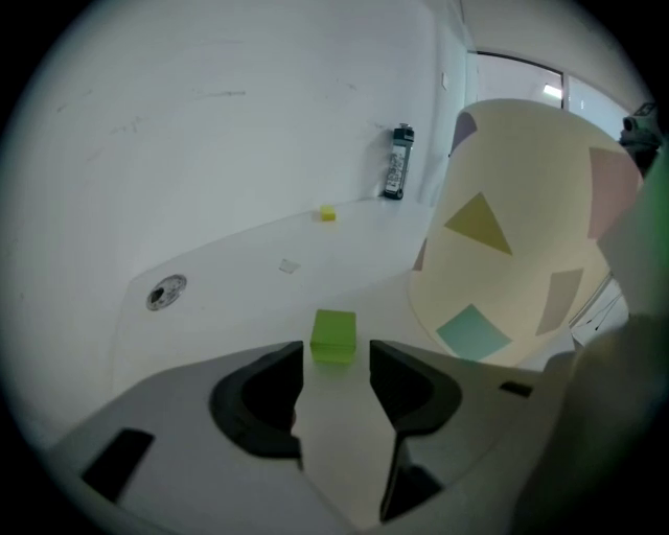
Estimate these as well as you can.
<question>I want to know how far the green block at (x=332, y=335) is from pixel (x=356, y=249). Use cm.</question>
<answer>roughly 17.0 centimeters</answer>
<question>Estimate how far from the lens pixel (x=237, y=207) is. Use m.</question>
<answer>Pixel (x=237, y=207) sits about 0.252 meters away.</answer>
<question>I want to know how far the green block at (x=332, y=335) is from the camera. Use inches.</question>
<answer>Around 4.3 inches.</answer>
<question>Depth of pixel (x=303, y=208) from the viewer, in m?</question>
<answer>Roughly 0.356 meters from the viewpoint.</answer>
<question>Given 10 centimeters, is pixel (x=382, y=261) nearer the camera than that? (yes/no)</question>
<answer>no</answer>
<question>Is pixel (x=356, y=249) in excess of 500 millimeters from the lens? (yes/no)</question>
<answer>no</answer>
